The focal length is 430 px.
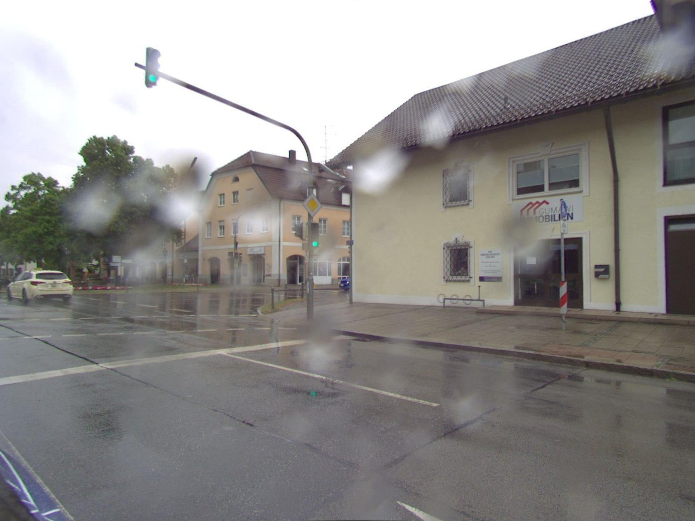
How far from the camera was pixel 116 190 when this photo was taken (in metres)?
43.1

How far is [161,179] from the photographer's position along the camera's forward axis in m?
39.8

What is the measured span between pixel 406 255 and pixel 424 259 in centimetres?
87

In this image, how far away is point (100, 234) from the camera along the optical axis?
37672 mm

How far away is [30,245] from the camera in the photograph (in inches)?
1930

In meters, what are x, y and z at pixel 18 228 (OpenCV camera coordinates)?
(-40.38, -3.86, 54.30)

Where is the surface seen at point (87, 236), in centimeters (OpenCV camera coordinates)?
(-2248, -203, 3811)

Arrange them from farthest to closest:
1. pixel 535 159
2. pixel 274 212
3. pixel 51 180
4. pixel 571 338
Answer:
pixel 51 180, pixel 274 212, pixel 535 159, pixel 571 338

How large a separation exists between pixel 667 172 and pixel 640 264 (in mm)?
2515

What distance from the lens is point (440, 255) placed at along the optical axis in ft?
53.7

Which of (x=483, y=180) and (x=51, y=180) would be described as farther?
(x=51, y=180)

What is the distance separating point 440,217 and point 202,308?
36.3m

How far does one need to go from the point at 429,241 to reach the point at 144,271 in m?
53.0

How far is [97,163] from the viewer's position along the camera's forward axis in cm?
3885

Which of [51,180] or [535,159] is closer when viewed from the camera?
[535,159]

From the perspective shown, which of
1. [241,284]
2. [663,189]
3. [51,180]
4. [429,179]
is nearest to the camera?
[663,189]

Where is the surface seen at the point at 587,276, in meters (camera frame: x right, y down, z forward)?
(7.16, 0.47, 12.75)

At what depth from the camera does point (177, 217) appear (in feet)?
144

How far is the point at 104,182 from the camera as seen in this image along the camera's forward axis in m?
39.5

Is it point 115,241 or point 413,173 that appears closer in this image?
point 413,173

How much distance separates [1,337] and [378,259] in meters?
12.6

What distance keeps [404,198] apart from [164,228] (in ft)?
98.3

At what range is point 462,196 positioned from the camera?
16317 millimetres
